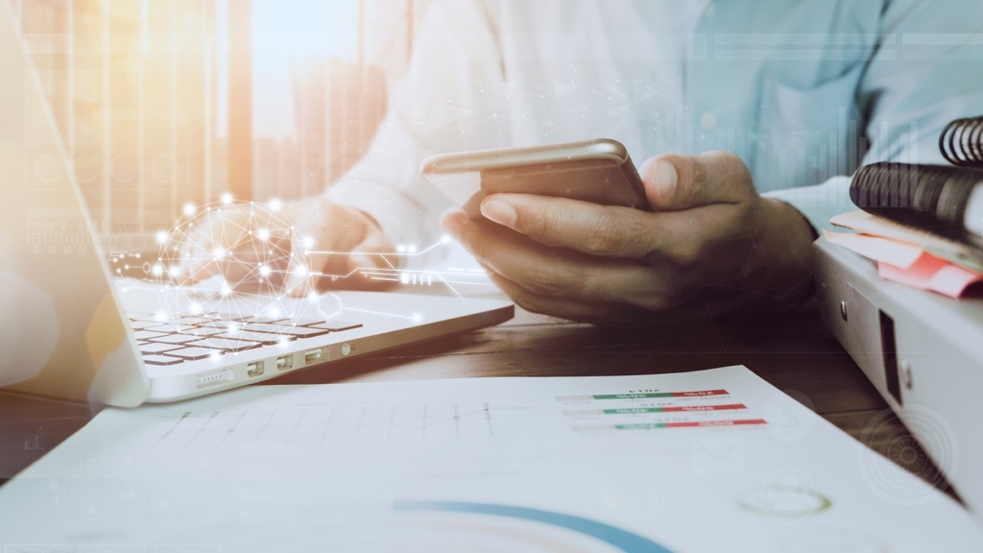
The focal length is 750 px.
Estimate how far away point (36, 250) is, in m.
0.316
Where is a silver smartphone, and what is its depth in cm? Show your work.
Position in the image: (539, 174)
Endpoints: (421, 172), (636, 174)
Apparent span = √((636 - 421)² + (174 - 172)²) = 215 px
True span ≈ 11.4 cm
Depth = focal length · true span / apparent span = 750 · 11.4 / 215 = 39.8 cm
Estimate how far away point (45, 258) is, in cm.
31.7
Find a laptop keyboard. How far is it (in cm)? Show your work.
Position in the image: (221, 334)
Endpoints: (136, 341), (361, 324)
Apparent span = √((361 - 136)² + (341 - 324)²) = 226 px
True span ≈ 12.6 cm
Depth = focal length · true span / apparent span = 750 · 12.6 / 226 = 41.8 cm
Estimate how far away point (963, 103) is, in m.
0.593
